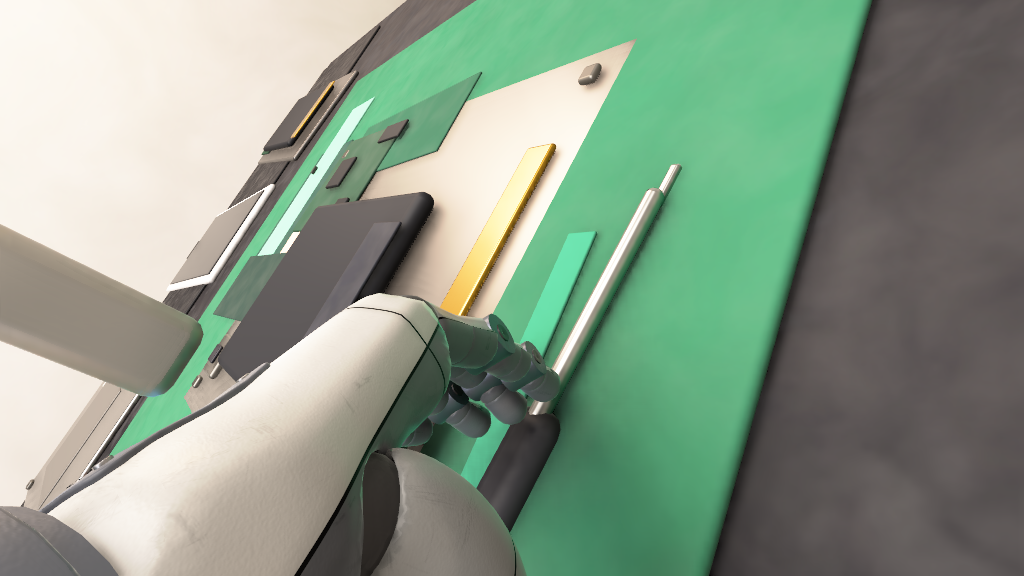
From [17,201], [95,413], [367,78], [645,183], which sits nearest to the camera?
[645,183]

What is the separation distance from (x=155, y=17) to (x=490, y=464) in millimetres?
2017

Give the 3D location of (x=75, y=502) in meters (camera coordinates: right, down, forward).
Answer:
(-0.057, 0.028, 0.071)

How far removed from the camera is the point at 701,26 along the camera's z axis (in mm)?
314

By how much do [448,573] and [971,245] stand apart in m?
0.177

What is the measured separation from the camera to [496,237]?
338 mm

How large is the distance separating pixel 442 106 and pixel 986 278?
0.491m

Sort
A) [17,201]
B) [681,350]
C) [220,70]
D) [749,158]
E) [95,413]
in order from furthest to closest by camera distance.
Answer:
[220,70] → [17,201] → [95,413] → [749,158] → [681,350]

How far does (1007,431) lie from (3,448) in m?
2.042

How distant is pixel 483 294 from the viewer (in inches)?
12.71

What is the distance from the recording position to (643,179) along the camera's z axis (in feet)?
0.907

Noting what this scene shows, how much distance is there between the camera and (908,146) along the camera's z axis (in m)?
0.196

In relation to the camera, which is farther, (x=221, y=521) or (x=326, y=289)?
(x=326, y=289)

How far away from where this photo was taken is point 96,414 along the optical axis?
100.7cm

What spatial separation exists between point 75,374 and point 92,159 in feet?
2.038

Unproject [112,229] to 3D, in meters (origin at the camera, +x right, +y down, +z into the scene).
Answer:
(-1.181, -0.173, 1.613)

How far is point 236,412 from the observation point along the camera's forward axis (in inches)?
3.43

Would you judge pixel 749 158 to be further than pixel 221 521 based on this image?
Yes

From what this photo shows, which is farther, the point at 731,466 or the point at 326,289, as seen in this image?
the point at 326,289

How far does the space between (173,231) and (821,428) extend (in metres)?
1.940

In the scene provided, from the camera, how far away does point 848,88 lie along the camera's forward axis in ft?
0.748

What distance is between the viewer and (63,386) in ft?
5.077

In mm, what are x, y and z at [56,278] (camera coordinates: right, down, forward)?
(-161, -3, 193)
